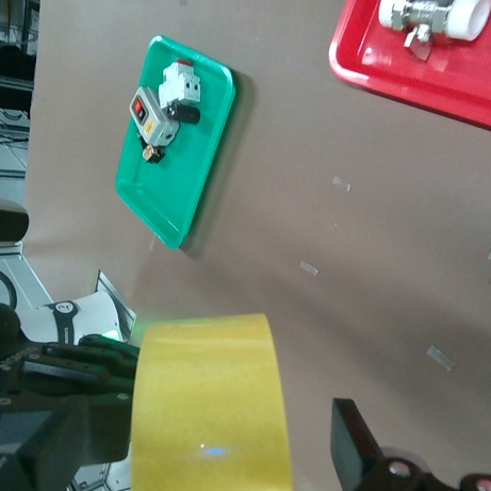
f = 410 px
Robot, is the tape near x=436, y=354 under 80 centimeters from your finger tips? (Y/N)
Y

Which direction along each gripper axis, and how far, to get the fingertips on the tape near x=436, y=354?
23.9 centimeters to the right, 8.8 centimeters down and 30.0 centimeters forward

